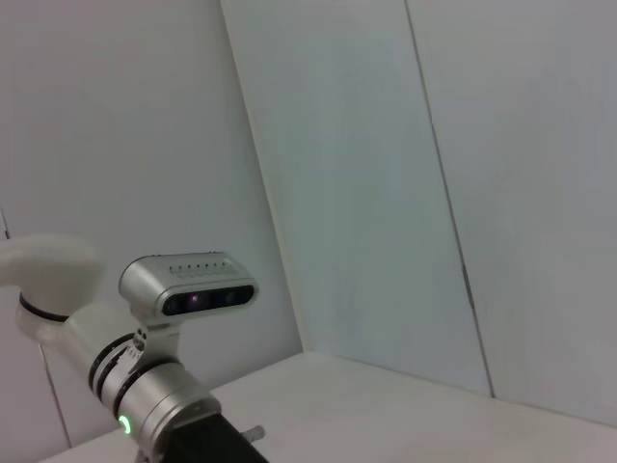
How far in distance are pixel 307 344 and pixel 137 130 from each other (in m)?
0.456

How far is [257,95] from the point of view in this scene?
3.221ft

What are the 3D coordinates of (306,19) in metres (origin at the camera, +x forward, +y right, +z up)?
(0.817, -0.013, 0.297)

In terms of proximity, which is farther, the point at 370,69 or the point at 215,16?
the point at 215,16

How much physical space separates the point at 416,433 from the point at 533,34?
1.362 ft

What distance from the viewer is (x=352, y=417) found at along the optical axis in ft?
2.313

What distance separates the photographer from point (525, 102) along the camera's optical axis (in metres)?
0.545

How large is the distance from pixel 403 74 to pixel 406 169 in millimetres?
110

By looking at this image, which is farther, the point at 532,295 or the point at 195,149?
the point at 195,149

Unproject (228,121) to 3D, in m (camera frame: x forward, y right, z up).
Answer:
(1.013, -0.149, 0.195)

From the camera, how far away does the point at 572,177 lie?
0.520 meters

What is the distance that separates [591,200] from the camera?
20.05 inches

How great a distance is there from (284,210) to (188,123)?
213 mm

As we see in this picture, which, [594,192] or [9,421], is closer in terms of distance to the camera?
[594,192]

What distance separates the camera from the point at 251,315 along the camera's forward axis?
39.57 inches

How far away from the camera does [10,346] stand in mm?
772

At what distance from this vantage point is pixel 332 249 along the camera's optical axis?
88.6 centimetres

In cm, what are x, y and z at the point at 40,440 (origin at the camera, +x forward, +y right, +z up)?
(78.2, -36.5, -27.5)

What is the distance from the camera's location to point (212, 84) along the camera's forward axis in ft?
3.276

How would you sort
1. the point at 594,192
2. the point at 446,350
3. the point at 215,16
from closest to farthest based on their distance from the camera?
the point at 594,192
the point at 446,350
the point at 215,16

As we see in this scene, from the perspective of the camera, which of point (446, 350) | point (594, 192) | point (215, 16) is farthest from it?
point (215, 16)

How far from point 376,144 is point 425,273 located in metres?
0.174

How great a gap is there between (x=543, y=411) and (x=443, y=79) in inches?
14.34
